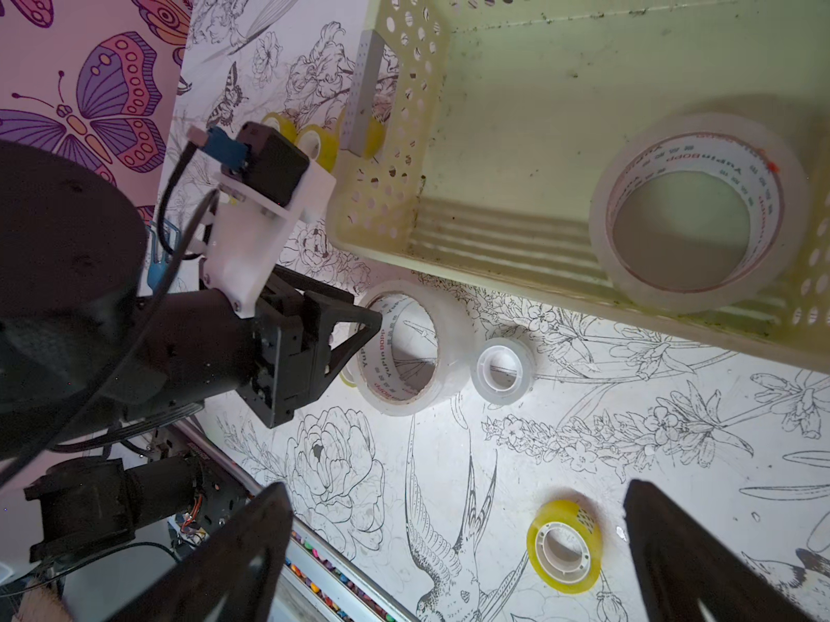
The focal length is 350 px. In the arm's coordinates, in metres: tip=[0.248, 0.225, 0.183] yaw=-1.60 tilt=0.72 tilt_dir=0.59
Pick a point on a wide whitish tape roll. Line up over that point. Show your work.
Wide whitish tape roll: pixel (722, 145)
Spot straight below the gripper: (571, 405)
Gap right in the picture ≈ 0.088 m
Gap up in the picture ≈ 0.142 m
Picture right, in the arm's axes = (cos(yaw), sin(yaw)) = (cos(-1.60), sin(-1.60)) = (-0.029, -1.000)
Picture up, in the arm's axes = (-sin(yaw), cos(yaw)) = (1.000, -0.029)
Move = gap right × picture right + gap up × picture up = 0.088 × (-0.029, -1.000) + 0.142 × (1.000, -0.029) = (0.139, -0.092) m
Target = tip + move = (0.248, 0.225) + (0.139, -0.092) = (0.387, 0.133) m
Distance to move = √(0.139² + (-0.092)²) = 0.167 m
Lined up to begin with (within 0.02 m)? 0.167 ≥ 0.02, so no
